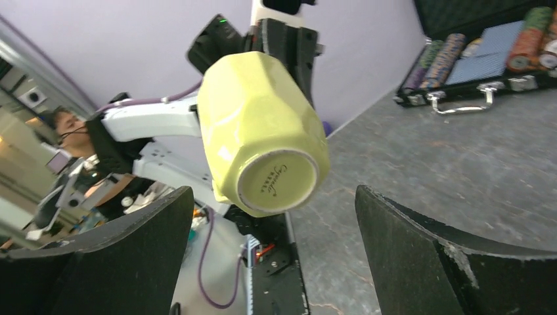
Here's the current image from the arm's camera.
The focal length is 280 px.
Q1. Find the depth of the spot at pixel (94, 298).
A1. 6.8cm

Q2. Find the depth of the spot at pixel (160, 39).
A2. 70.3cm

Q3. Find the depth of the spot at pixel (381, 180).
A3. 55.0cm

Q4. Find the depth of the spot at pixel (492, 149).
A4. 43.8cm

